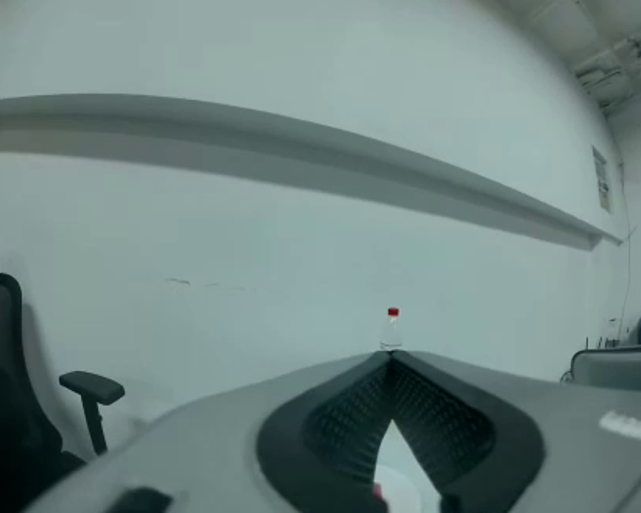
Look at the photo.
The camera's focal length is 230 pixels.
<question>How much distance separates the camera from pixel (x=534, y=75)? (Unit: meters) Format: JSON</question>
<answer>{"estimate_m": 0.899}</answer>
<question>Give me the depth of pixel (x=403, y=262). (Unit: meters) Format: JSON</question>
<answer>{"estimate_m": 0.868}</answer>
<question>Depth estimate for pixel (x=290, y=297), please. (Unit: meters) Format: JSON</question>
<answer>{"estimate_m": 0.791}</answer>
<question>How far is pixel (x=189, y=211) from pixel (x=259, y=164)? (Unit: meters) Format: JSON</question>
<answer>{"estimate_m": 0.273}</answer>
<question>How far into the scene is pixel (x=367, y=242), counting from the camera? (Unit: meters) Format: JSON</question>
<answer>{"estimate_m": 0.844}</answer>
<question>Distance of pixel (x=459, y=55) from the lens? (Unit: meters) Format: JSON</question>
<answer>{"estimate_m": 0.765}</answer>
